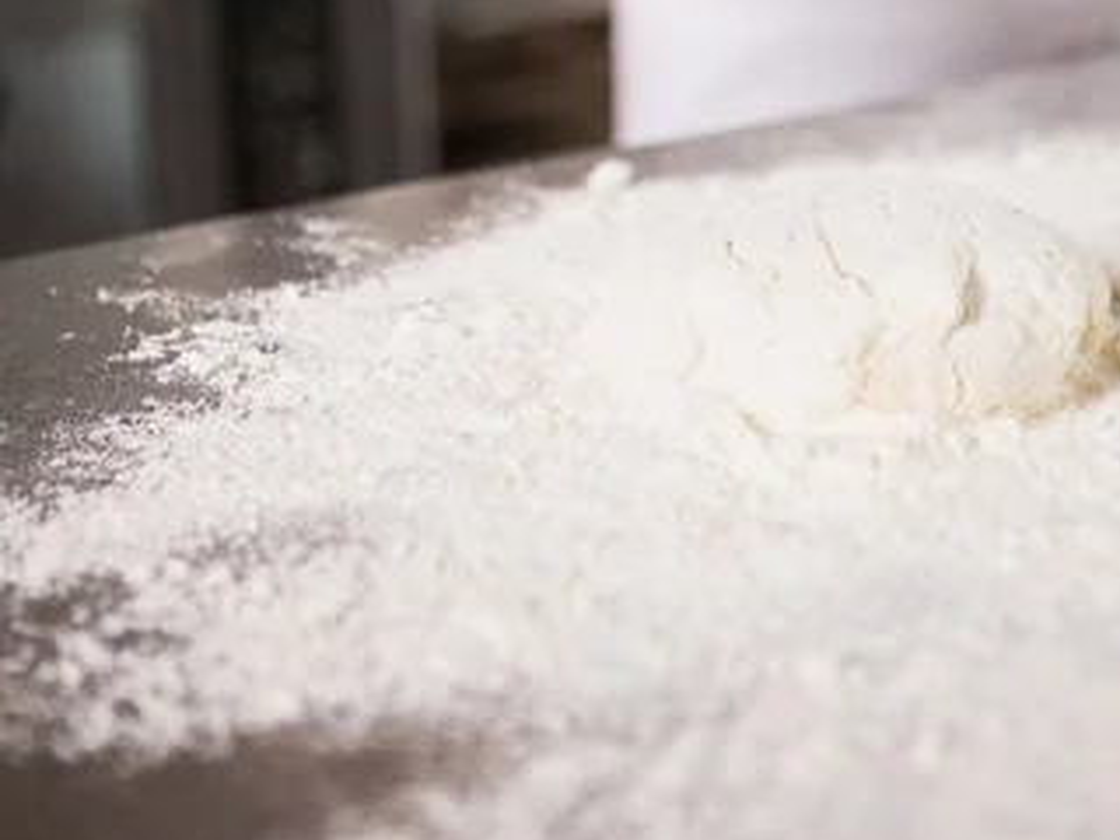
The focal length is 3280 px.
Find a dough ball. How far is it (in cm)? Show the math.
Location: (866, 302)
Edge pixels: (631, 299), (1111, 309)
Span in the image = √((1111 - 631)² + (309 - 299)²) = 480 px
Physical span ≈ 15.0 cm
Depth = focal length · physical span / span in the image = 3280 · 15.0 / 480 = 102.5 cm
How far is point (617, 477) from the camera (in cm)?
97.1
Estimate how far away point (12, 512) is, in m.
0.968
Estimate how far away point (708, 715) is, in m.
0.853
